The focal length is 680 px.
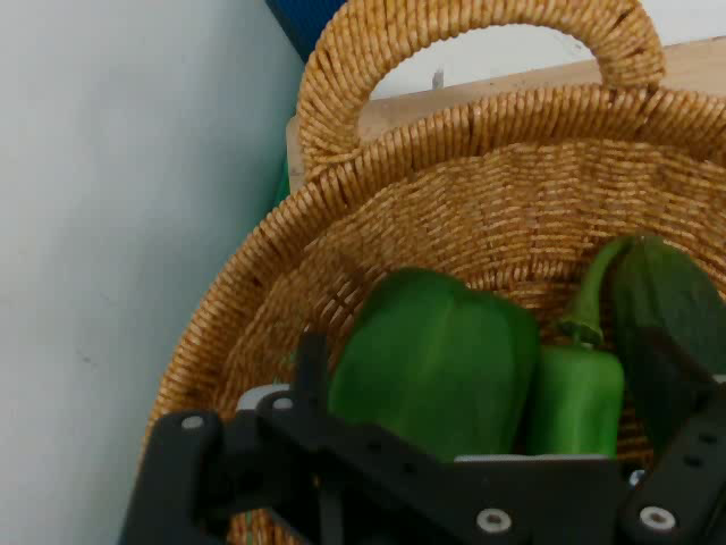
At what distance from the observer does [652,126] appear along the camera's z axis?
21.6cm

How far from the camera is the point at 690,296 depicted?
0.729 feet

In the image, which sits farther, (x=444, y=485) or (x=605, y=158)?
(x=605, y=158)

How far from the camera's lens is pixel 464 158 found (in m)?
0.234

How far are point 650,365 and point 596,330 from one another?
67 mm

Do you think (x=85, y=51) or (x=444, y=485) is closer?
(x=444, y=485)

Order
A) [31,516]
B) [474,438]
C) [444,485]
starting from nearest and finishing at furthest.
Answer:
[444,485] → [474,438] → [31,516]

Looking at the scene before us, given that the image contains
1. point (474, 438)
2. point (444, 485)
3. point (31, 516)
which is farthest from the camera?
point (31, 516)

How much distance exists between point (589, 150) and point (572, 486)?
0.147m

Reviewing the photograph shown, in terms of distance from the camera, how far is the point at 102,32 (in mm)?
352

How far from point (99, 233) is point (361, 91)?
206mm

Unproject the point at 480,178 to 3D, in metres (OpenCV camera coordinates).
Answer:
(0.041, -0.032, 0.239)

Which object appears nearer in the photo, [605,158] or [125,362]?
[605,158]

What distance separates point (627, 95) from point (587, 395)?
9.4 centimetres

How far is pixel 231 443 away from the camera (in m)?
0.133

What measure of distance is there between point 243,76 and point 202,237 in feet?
0.378

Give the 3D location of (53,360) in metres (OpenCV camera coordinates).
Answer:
(-0.145, 0.042, 0.325)

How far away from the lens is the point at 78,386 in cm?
34.0

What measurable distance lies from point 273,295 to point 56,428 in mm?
159

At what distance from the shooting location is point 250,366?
24.1 centimetres

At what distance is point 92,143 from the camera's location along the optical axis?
34.7cm

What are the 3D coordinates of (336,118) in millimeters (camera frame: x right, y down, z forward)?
(-8, -46, 205)

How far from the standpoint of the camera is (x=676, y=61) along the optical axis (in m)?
0.283
